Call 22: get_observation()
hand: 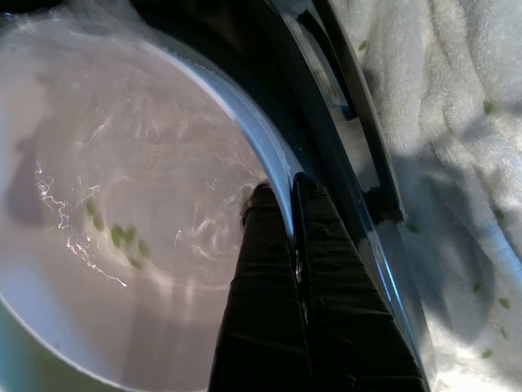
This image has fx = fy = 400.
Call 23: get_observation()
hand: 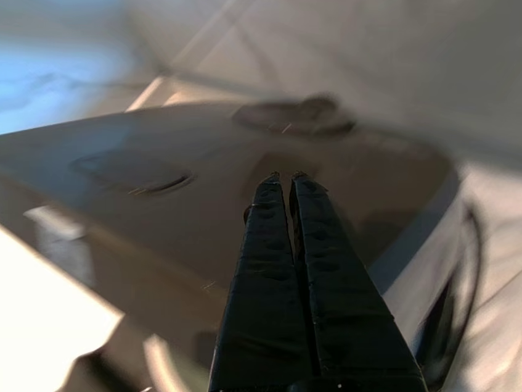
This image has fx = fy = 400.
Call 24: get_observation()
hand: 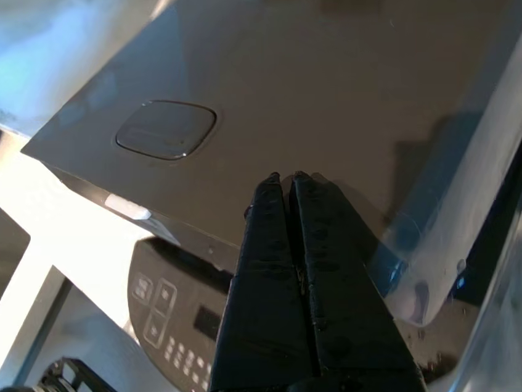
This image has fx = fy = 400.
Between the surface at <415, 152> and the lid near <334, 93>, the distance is 48 millimeters.
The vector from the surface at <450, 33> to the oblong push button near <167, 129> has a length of 132 millimeters.
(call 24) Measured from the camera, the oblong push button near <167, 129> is 190 millimeters away.
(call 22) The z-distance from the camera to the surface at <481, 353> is 285 millimeters.
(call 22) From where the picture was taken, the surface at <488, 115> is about 238 millimeters away.
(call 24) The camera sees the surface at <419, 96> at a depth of 156 millimeters.
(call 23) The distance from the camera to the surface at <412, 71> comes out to 454 millimeters.
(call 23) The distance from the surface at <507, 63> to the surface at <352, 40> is 167 millimeters.
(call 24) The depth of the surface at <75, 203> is 729 millimeters.
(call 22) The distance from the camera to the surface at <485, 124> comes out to 240 millimeters.
